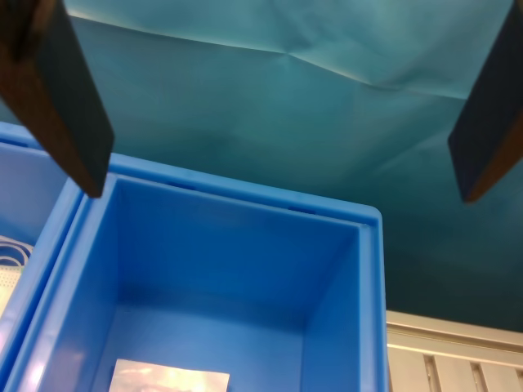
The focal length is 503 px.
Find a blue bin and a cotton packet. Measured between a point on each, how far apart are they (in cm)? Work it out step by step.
Blue bin: pixel (343, 270), depth: about 28.8 cm
Cotton packet: pixel (167, 376), depth: about 32.8 cm
Offset in the image plane: about 13.1 cm
Depth offset = 32.8 - 28.8 = 4.0 cm
Total distance = sqrt(offset in the image plane^2 + depth offset^2) = sqrt(13.1^2 + 4.0^2) = 13.7 cm
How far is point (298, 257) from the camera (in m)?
0.304
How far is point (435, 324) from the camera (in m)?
0.428
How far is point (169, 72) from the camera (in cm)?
39.8
